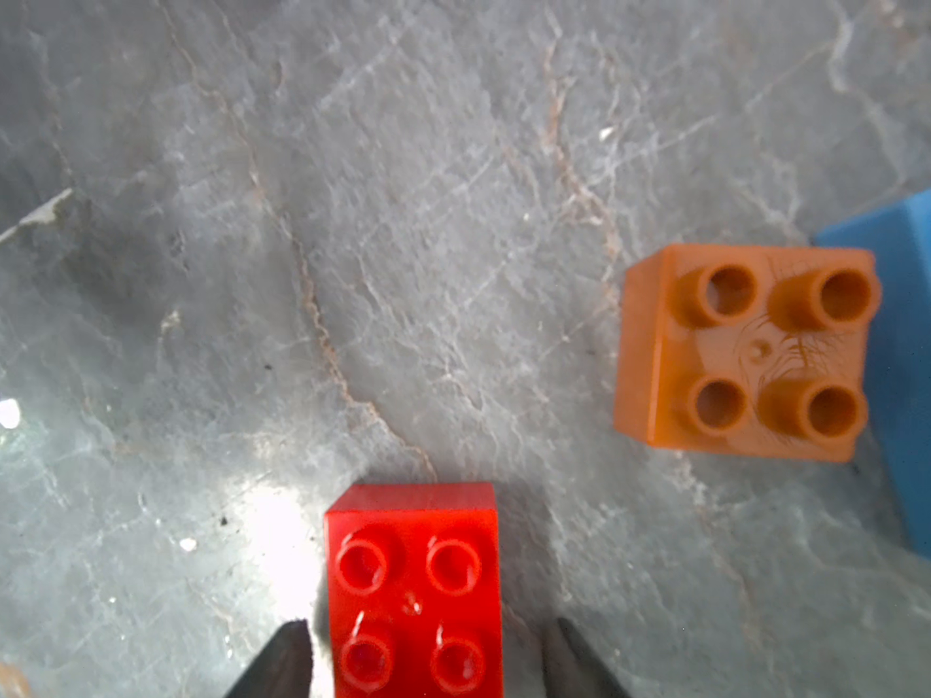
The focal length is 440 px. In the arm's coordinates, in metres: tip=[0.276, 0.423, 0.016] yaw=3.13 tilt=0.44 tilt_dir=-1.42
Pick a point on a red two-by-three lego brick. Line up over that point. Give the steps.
Red two-by-three lego brick: at (414, 577)
Going straight down, the gripper lands at: (427, 642)
Error right in the picture ≈ -0.001 m
Error up in the picture ≈ 0.020 m
Picture right, in the arm's axes = (cos(yaw), sin(yaw)) = (cos(3.13), sin(3.13)) = (-1.000, 0.012)
Picture up, in the arm's axes = (-sin(yaw), cos(yaw)) = (-0.012, -1.000)
Move = error right · picture right + error up · picture up = -0.001 · (-1.000, 0.012) + 0.020 · (-0.012, -1.000) = (0.001, -0.020) m
Target = tip + move = (0.276, 0.423) + (0.001, -0.020) = (0.277, 0.403) m
Distance to move = √(0.001² + (-0.020)²) = 0.02002 m
Lined up before the move (within 0.02 m)? 0.02002 ≥ 0.02, so no
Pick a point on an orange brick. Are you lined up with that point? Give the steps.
Orange brick: at (746, 354)
Going straight down, the gripper lands at: (427, 642)
Error right in the picture ≈ 0.052 m
Error up in the picture ≈ 0.058 m
Picture right, in the arm's axes = (cos(yaw), sin(yaw)) = (cos(3.13), sin(3.13)) = (-1.000, 0.012)
Picture up, in the arm's axes = (-sin(yaw), cos(yaw)) = (-0.012, -1.000)
Move = error right · picture right + error up · picture up = 0.052 · (-1.000, 0.012) + 0.058 · (-0.012, -1.000) = (-0.053, -0.057) m
Target = tip + move = (0.276, 0.423) + (-0.053, -0.057) = (0.223, 0.366) m
Distance to move = √((-0.053)² + (-0.057)²) = 0.078 m
Lined up (within 0.02 m)? 0.078 ≥ 0.02, so no
